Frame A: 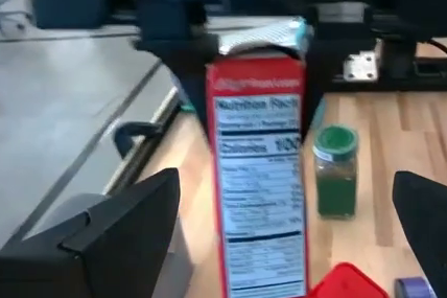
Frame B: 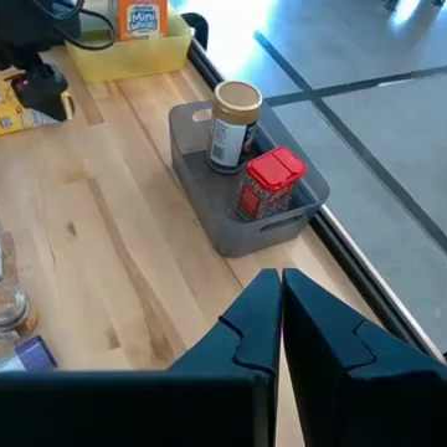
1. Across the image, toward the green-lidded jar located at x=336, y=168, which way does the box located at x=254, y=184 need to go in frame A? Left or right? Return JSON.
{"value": "right"}
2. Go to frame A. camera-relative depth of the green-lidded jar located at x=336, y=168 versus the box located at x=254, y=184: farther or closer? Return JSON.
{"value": "farther"}
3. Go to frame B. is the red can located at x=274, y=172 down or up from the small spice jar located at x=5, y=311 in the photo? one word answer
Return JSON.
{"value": "up"}
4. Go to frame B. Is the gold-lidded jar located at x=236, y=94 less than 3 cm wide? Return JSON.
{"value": false}
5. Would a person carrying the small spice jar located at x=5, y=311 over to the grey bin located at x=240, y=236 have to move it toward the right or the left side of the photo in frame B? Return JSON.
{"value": "right"}
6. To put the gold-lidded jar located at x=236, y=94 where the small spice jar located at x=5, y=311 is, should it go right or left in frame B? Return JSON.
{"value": "left"}
